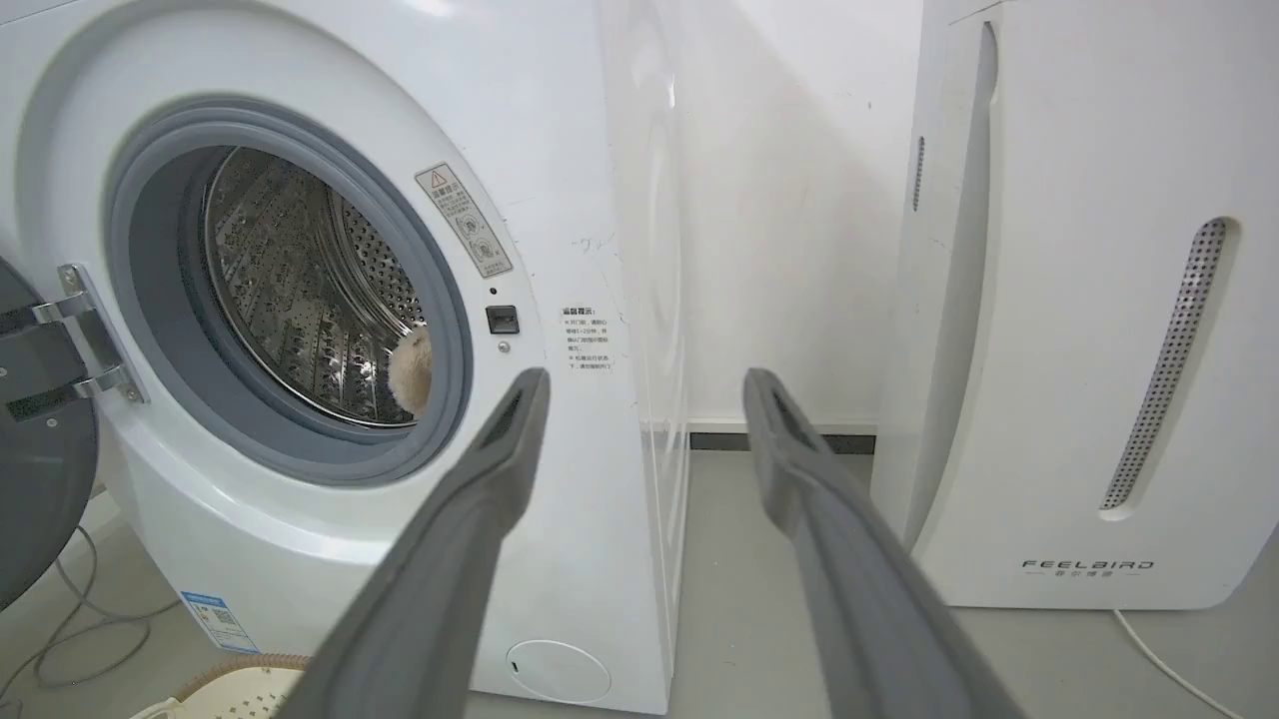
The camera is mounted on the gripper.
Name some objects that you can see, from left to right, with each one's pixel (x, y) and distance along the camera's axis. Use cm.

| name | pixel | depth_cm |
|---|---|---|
| white washing machine | [123, 166] | 36.3 |
| beige plush toy | [410, 377] | 52.6 |
| white air purifier | [1081, 398] | 45.4 |

